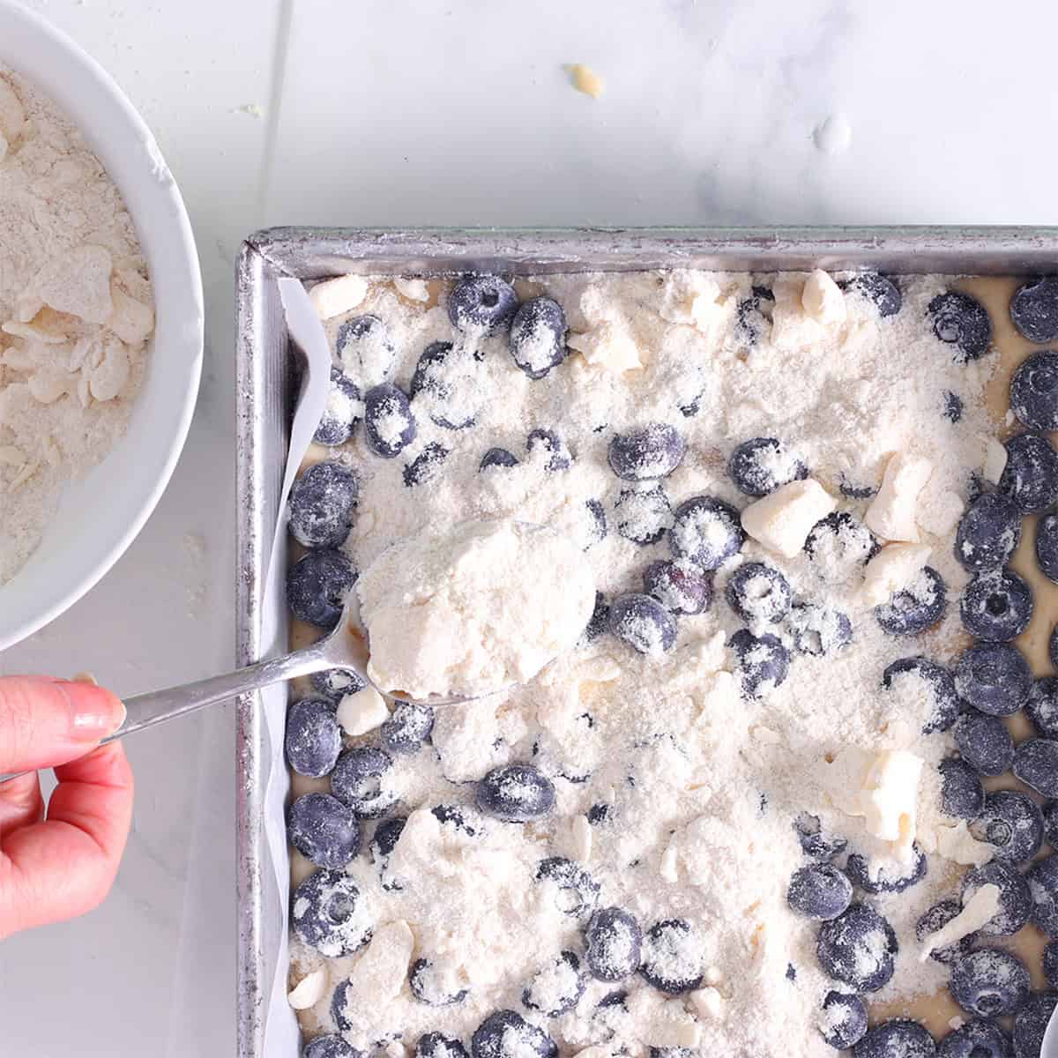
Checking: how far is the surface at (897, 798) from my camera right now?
approx. 34.2 cm
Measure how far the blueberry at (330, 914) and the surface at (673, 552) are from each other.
approx. 9.5 cm
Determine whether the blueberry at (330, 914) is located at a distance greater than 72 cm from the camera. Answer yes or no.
no
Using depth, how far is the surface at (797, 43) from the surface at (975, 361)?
approx. 7.7 cm
